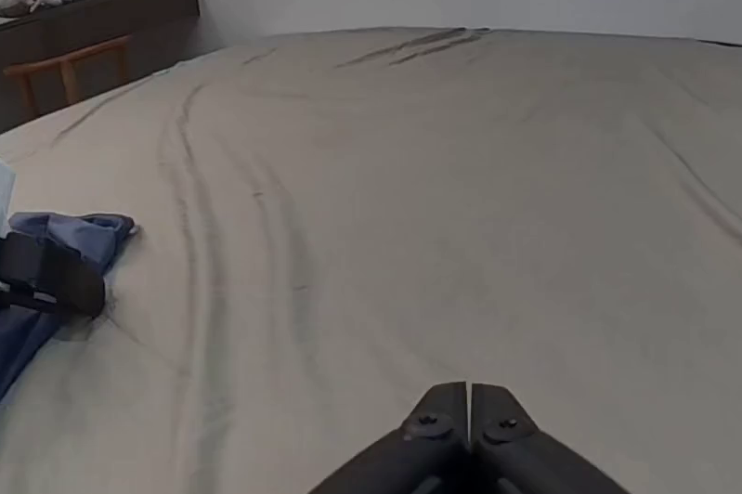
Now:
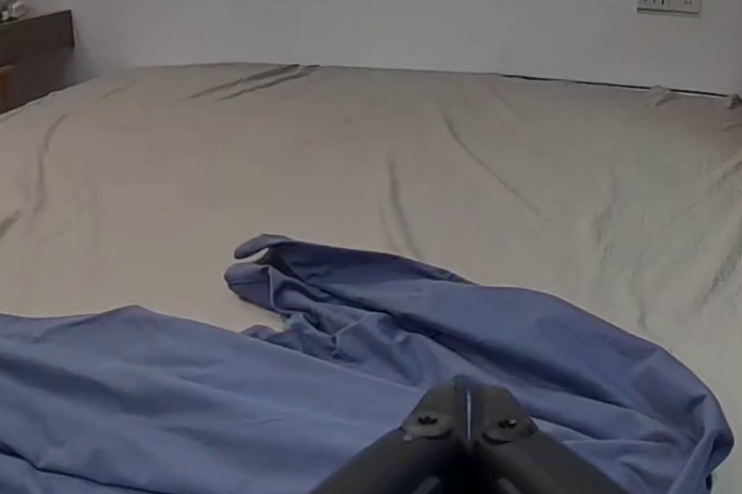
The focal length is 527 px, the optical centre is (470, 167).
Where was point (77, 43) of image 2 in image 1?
[202, 11]
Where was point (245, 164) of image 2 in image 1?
[468, 136]
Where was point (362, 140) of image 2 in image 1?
[599, 109]
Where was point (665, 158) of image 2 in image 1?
out of view
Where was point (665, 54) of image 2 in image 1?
out of view
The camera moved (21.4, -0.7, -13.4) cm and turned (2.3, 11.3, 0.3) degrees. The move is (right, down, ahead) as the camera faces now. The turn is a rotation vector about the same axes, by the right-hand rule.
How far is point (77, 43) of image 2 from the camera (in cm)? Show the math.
Same point in image 1: (202, 11)
Lens distortion: too large to triangulate
Depth ≈ 153.9 cm
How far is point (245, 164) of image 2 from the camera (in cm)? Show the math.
Same point in image 1: (468, 136)
Lens distortion: too large to triangulate
Depth ≈ 75.2 cm
